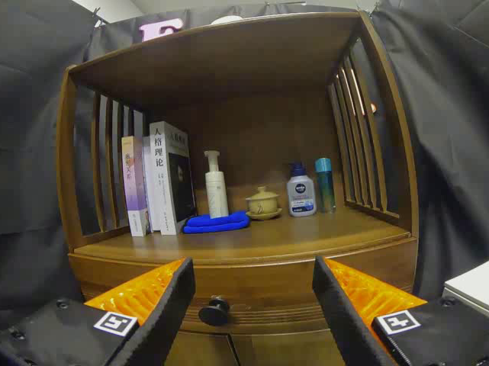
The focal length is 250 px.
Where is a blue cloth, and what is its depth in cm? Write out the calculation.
Position in the image: (236, 222)
Edges: (184, 226), (249, 219)
Span in pixels = sqrt((249 - 184)**2 + (226 - 219)**2) = 65 px
True span ~ 13.3 cm
Depth = focal length * true span / span in pixels = 250 * 13.3 / 65 = 51.2 cm
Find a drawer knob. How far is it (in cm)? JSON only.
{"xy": [212, 313], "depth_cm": 23.5}
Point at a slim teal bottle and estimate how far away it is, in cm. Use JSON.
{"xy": [324, 168], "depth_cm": 54.9}
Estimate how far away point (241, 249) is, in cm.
34.8
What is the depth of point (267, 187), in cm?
64.9
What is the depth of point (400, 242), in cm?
26.8
